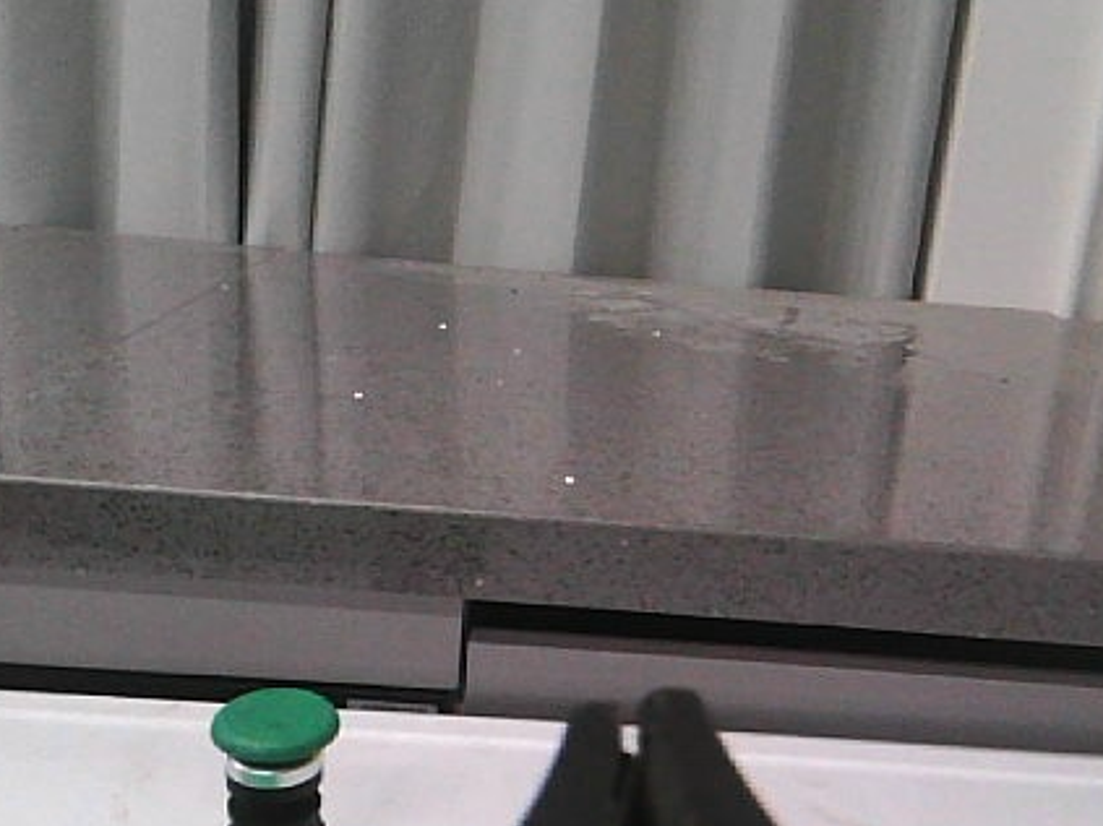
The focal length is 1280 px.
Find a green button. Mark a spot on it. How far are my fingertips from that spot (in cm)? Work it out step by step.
Where the fingertips would meet: at (655, 796), depth: about 11.7 cm
Green button: at (280, 723), depth: about 39.9 cm
Forward = object depth - fingertip depth = 39.9 - 11.7 = 28.2 cm
Right of the fingertips: about -10.9 cm
Down from the fingertips: about 5.5 cm
Total distance = sqrt(forward^2 + right^2 + down^2) = sqrt(28.2^2 + (-10.9)^2 + 5.5^2) = 30.7 cm
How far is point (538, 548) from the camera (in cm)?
53.4
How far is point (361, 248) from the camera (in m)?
1.132
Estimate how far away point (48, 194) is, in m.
1.123
